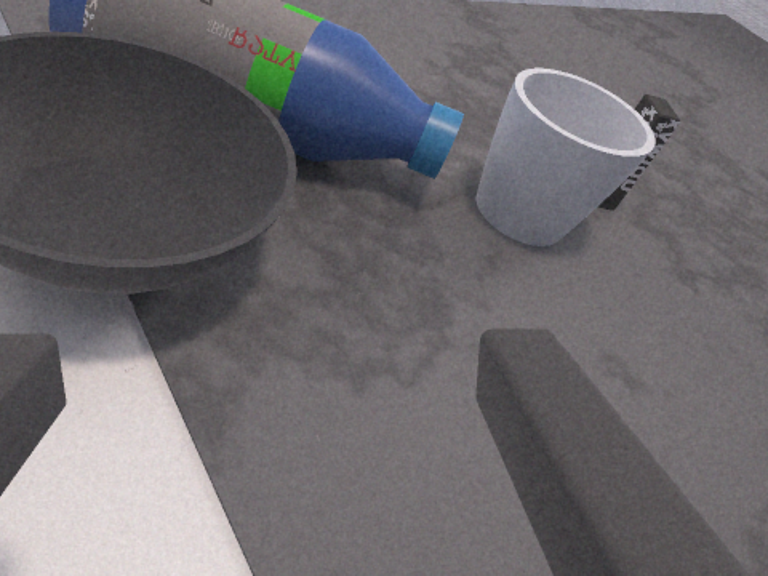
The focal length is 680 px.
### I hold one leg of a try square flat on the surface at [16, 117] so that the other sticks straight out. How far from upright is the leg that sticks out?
50 degrees

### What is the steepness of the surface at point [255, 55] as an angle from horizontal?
54 degrees

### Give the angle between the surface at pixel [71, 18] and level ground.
85 degrees

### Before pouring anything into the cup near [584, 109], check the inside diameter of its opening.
0.056 m

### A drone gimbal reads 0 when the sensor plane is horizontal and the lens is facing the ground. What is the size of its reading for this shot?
49 degrees

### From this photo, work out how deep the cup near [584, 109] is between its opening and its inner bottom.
0.054 m

